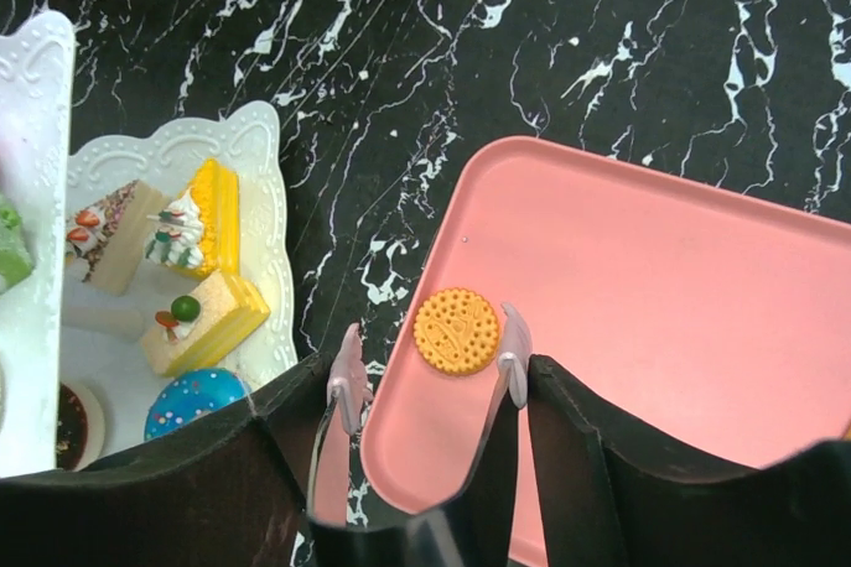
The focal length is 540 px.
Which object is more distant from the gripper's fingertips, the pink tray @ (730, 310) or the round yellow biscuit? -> The pink tray.
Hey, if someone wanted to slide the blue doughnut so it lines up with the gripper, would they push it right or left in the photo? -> Right.
